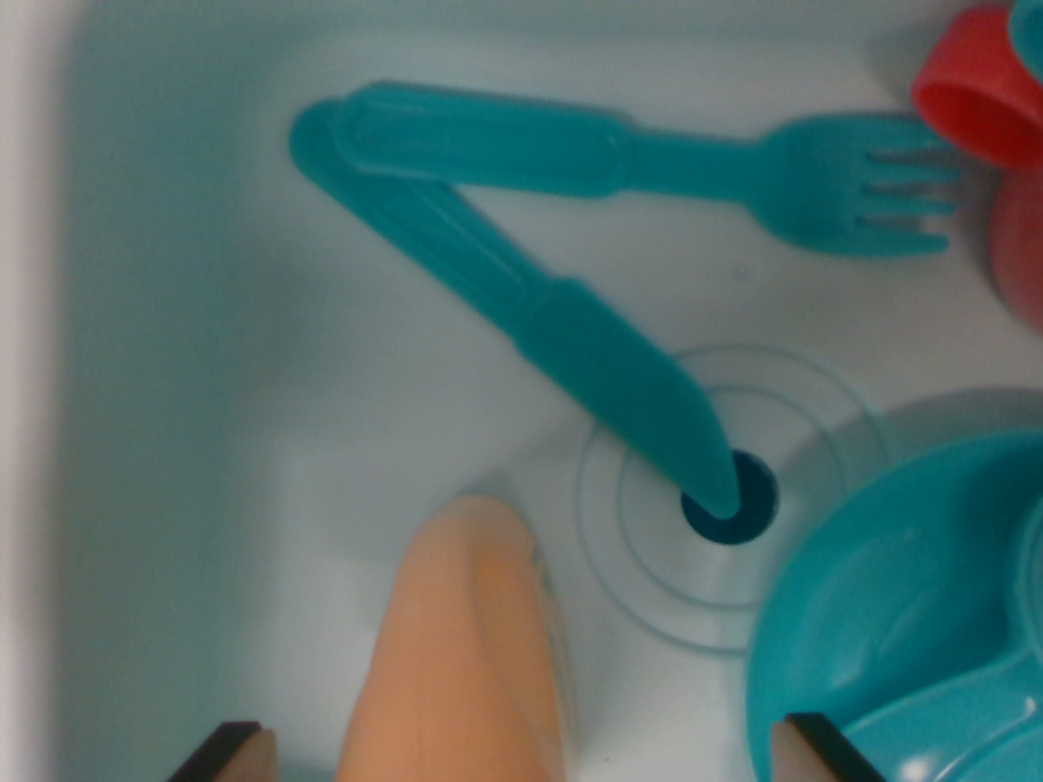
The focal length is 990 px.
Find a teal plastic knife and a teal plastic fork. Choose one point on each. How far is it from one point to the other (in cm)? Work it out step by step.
Teal plastic knife: pixel (538, 326), depth ≈ 18.5 cm
Teal plastic fork: pixel (652, 163), depth ≈ 18.0 cm
Difference in the image plane ≈ 3.6 cm
Depth difference = 18.5 - 18.0 = 0.5 cm
Straight-line distance = √(difference in the image plane² + depth difference²) = √(3.6² + 0.5²) = 3.6 cm
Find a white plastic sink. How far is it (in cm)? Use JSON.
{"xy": [196, 406], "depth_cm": 16.8}
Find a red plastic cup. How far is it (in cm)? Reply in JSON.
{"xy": [978, 92], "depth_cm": 15.0}
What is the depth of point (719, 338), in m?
0.18
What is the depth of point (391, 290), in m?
0.19
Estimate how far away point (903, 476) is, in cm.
17.5
